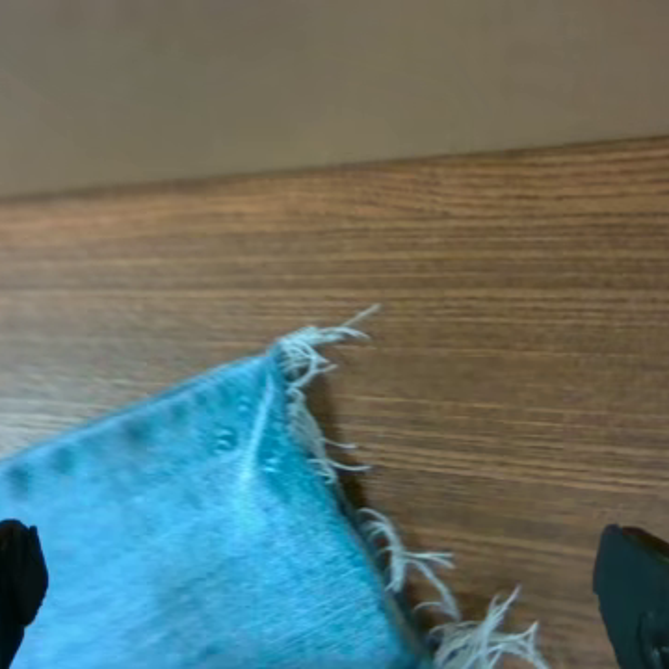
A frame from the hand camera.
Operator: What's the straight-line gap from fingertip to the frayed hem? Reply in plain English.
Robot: About 8.1 centimetres straight-line.
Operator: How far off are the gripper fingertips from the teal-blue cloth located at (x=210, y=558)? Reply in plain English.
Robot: About 8.8 centimetres from the teal-blue cloth.
